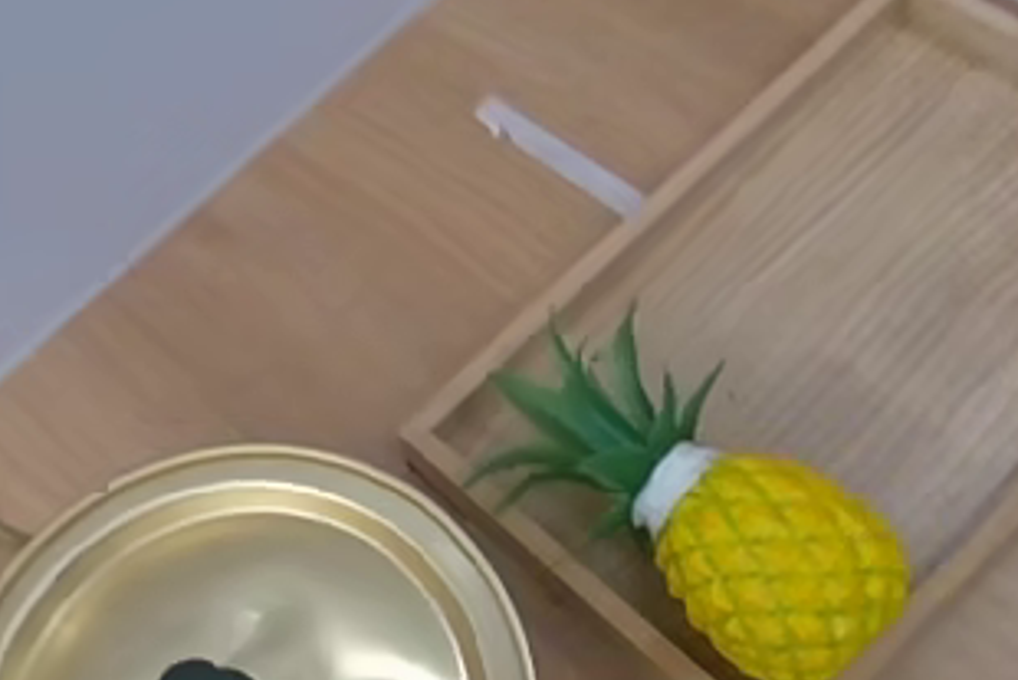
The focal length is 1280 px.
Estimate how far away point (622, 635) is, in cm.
38.5
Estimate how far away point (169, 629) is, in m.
0.36
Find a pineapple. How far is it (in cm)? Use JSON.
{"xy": [783, 563], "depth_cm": 34.0}
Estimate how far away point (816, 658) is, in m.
0.34
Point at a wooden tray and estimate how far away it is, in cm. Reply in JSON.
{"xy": [963, 228], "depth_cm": 43.4}
